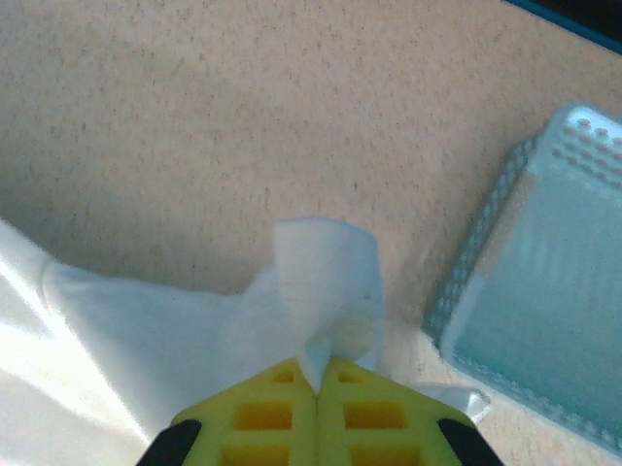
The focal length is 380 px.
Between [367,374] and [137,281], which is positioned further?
[137,281]

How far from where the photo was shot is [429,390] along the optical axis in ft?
1.071

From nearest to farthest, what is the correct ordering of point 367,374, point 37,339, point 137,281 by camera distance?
1. point 367,374
2. point 37,339
3. point 137,281

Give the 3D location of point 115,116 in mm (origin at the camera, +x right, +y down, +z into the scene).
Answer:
(-173, -106, 331)

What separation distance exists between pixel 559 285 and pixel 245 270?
28.2cm

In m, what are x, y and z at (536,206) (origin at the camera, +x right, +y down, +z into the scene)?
(0.203, -0.028, 0.341)

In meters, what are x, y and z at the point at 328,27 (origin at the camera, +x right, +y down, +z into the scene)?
(0.014, -0.190, 0.342)

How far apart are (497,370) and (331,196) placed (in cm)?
21.3

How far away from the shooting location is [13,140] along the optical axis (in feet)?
1.071

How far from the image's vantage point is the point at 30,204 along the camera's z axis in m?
0.325

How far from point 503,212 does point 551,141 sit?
0.062m

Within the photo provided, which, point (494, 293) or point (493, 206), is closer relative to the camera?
point (493, 206)

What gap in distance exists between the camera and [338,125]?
0.340 metres

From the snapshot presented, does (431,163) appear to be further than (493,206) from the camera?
Yes

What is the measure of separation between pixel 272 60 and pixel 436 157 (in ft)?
0.562

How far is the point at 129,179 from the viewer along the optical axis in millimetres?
330

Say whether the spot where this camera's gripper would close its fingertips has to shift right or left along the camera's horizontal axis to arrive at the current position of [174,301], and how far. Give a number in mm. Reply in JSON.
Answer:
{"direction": "left", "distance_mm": 113}

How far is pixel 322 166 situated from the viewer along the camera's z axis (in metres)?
0.338

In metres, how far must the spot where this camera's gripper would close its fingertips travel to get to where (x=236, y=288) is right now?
0.247

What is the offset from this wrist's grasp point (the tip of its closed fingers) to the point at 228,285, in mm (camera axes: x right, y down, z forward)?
(-74, 8, 237)

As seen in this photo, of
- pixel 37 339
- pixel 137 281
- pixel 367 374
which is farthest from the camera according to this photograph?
pixel 137 281

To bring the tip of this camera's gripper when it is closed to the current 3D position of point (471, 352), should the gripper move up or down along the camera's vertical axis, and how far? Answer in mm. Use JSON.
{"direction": "down", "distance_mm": 68}

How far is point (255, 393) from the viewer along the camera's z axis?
7.2cm

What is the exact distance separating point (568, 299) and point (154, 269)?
14.55 inches

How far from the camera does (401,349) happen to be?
1.099ft

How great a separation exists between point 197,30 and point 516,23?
11.54 inches

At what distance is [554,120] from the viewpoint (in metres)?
0.266
